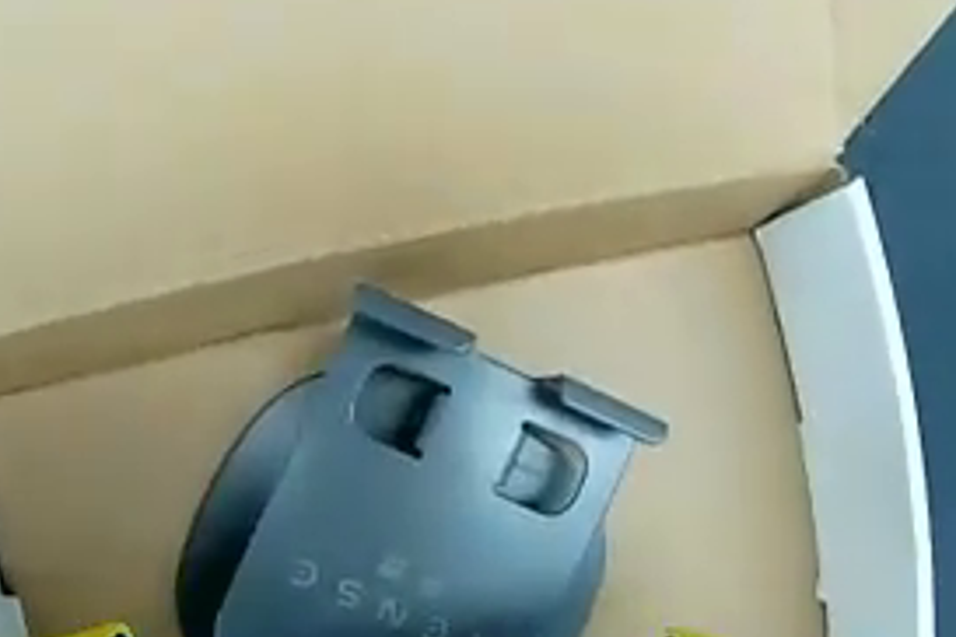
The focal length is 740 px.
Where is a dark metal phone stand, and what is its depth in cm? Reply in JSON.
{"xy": [404, 565], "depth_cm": 12.6}
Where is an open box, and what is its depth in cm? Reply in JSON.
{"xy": [842, 414], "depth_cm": 12.8}
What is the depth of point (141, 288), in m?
0.110
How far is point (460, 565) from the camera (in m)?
0.126
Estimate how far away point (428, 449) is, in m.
0.125
